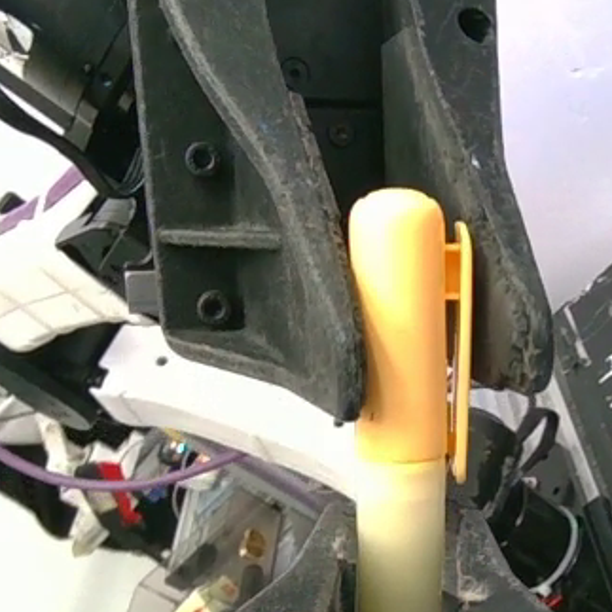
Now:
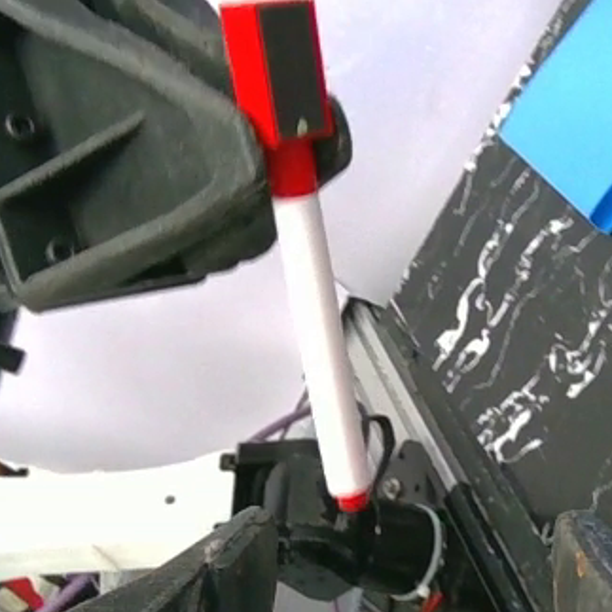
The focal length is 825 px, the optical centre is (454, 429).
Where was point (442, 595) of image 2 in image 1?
[561, 599]
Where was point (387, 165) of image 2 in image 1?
[598, 179]
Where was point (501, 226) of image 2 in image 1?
out of view
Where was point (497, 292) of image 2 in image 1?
out of view
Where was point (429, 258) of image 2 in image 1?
out of view
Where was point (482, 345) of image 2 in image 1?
out of view
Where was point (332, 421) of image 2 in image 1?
moved
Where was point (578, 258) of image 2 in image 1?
out of view
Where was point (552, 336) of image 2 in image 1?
out of view
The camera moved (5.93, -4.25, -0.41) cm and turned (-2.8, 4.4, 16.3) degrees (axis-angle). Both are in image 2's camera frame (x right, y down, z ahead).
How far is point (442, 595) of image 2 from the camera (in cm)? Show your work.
Match in image 1: (561, 599)
Lens distortion: small
Corrected for the turn = (561, 599) rotated by (2.8, -4.4, -16.3) degrees = (534, 529)
Disparity in x = 534 - 442 = 92 px
Pixels from centre = 534 - 454 = 80 px
Depth = (focal length * move right - pixels from centre * move ahead) / disparity = (825 * 5.93 - 80 * (-0.41)) / 92 = (4892.25 - (-32.8)) / 92 = 4925.05 / 92 = 53.5 cm
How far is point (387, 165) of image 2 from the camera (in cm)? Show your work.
Match in image 1: (598, 179)
Lens distortion: small
Corrected for the turn = (598, 179) rotated by (2.8, -4.4, -16.3) degrees = (454, 115)
Disparity in x = 454 - 387 = 67 px
Pixels from centre = 454 - 454 = 0 px
Depth = (focal length * move right - pixels from centre * move ahead) / disparity = (825 * 5.93 - 0 * (-0.41)) / 67 = (4892.25 - 0) / 67 = 4892.25 / 67 = 73.0 cm
